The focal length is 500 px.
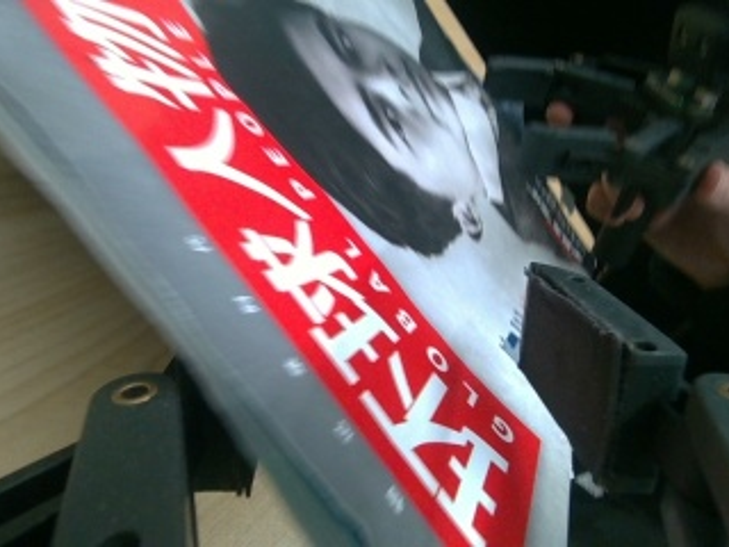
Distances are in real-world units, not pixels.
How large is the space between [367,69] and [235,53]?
0.085 m

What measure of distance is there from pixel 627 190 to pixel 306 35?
0.170 m

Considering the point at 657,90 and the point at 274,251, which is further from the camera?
the point at 657,90

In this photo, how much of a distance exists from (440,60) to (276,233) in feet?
0.625

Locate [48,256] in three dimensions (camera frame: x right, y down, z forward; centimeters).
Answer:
(-8.6, -0.5, 13.2)

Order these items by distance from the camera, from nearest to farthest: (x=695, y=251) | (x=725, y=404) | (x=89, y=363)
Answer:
1. (x=725, y=404)
2. (x=89, y=363)
3. (x=695, y=251)

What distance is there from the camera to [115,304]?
0.140m

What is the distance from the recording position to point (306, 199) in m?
0.100

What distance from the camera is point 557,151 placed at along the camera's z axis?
220 millimetres

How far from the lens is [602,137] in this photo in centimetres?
21.8

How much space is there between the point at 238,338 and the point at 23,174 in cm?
11.0

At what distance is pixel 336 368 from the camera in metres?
0.081

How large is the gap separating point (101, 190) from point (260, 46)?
8.1cm

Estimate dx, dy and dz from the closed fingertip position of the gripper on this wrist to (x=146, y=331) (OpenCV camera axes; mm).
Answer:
(-71, 10, 30)

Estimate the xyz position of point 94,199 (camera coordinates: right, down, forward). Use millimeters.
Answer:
(-37, -10, 66)

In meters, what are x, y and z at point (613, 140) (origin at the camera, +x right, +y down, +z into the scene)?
(0.110, -0.059, 0.220)

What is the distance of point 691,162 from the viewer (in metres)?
0.227

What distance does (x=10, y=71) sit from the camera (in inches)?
2.63

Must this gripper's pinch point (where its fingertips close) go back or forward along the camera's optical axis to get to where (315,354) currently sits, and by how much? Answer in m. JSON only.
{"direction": "back", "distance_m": 0.035}

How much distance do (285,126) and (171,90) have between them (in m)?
0.033

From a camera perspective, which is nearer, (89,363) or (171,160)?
(171,160)

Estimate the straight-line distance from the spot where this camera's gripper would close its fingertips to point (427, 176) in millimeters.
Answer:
86

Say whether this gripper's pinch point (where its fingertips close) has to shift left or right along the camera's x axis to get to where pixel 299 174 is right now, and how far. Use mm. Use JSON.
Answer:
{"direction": "left", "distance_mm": 20}

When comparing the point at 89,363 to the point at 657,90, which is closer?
the point at 89,363

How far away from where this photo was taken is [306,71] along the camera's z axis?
0.153 metres

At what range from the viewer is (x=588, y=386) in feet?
0.273

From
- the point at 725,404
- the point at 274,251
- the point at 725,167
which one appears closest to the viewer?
the point at 725,404
